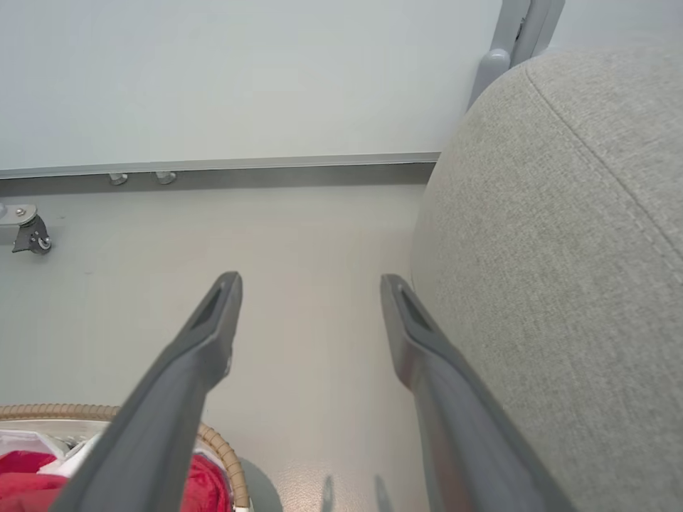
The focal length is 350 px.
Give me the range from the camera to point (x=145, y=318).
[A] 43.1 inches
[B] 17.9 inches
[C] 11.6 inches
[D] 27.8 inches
B
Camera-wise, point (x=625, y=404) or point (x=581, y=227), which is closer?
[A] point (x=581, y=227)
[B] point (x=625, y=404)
B
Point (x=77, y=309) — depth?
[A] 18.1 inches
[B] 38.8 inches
A
